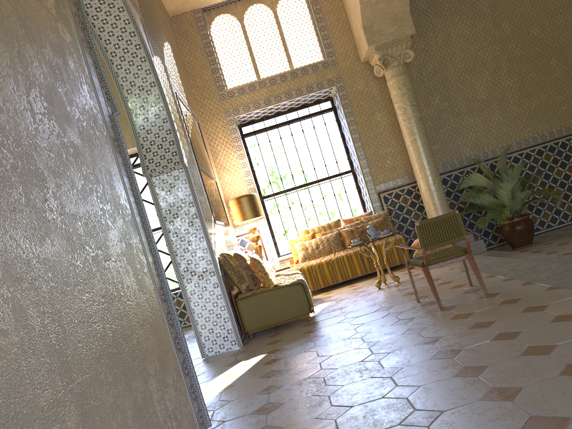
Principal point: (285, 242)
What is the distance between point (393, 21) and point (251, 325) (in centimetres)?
826

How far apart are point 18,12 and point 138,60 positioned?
190 inches

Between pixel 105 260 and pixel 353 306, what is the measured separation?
19.5 ft

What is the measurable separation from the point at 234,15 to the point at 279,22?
3.94 ft

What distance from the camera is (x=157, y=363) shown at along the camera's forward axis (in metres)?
3.84

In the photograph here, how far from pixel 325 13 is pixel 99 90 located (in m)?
10.1

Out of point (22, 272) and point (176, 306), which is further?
point (176, 306)

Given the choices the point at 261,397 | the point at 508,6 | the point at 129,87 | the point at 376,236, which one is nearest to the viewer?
the point at 261,397

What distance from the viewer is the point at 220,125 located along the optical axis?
13109 mm

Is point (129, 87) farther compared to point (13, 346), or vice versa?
point (129, 87)

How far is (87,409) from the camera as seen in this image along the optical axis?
2.56 meters

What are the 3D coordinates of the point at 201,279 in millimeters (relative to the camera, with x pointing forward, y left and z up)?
(8142, 1384, -607)

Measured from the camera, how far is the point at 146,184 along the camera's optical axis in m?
13.5

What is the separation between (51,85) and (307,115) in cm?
1118

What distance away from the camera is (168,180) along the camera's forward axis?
8.13m

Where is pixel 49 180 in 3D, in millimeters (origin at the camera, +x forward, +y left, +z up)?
(2929, 1398, 364)

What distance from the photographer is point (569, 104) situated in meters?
13.1

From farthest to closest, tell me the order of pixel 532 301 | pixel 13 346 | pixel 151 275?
pixel 532 301 → pixel 151 275 → pixel 13 346

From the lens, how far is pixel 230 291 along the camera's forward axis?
336 inches

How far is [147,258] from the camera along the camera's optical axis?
441 centimetres

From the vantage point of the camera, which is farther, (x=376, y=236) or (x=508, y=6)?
(x=508, y=6)

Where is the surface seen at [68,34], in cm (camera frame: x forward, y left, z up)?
(411, 181, 172)

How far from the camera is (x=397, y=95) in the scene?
12262 millimetres
